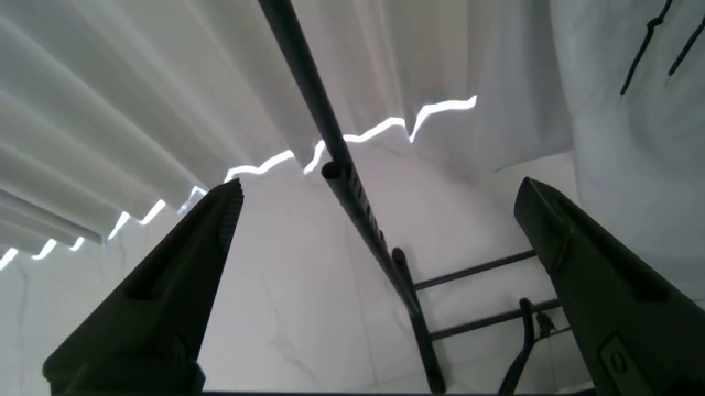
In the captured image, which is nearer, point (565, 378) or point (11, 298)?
point (565, 378)

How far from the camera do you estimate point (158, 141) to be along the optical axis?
3.740ft

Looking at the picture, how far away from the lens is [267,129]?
126.4 cm

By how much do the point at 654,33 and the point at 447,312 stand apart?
806 mm

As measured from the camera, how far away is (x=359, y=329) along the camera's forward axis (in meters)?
1.029

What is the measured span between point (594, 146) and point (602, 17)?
0.175m

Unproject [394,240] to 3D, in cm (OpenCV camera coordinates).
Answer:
(14.0, 12.8, 113.6)

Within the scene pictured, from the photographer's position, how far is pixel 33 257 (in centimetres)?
148.2

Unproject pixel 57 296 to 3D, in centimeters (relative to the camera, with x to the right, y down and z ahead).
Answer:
(-114.5, 37.6, 136.5)

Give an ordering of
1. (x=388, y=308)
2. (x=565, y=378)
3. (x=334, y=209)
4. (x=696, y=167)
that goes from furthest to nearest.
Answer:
1. (x=334, y=209)
2. (x=388, y=308)
3. (x=565, y=378)
4. (x=696, y=167)

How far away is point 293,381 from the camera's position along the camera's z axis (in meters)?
1.008

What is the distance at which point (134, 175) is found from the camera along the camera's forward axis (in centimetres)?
122.2

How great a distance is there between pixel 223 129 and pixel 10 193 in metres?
0.705

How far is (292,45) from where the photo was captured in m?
0.251

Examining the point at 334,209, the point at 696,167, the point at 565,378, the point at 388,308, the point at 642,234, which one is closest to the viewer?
the point at 696,167

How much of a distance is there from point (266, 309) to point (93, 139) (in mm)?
749

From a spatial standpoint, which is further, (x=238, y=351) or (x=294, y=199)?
(x=294, y=199)

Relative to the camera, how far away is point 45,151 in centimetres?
107.2

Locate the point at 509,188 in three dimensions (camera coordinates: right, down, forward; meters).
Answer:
(0.501, -0.037, 1.121)

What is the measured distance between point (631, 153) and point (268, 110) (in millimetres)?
955

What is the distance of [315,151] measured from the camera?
1.371 m

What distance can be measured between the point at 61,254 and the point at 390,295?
1385mm

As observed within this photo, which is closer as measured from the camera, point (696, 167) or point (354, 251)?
point (696, 167)
